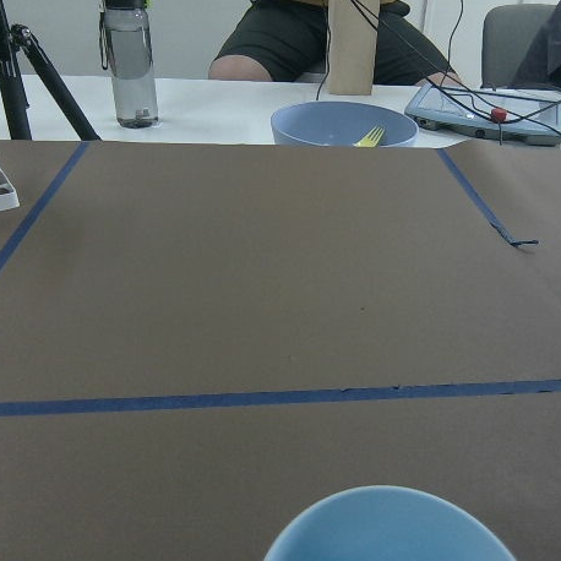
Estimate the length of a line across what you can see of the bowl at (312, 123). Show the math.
Actual span ≈ 19.6 cm
Edges: (271, 122), (416, 125)
Span in pixels = sqrt((416 - 271)^2 + (125 - 122)^2) = 145 px
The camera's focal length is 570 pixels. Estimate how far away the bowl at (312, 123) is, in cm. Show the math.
Distance from the camera = focal length * actual span / span in pixels = 570 * 19.6 / 145 = 77.0 cm
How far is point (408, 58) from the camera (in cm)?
144.3
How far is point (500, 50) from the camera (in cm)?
172.4
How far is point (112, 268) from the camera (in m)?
0.421
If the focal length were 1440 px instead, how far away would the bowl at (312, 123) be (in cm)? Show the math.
Distance from the camera = focal length * actual span / span in pixels = 1440 * 19.6 / 145 = 194.6 cm
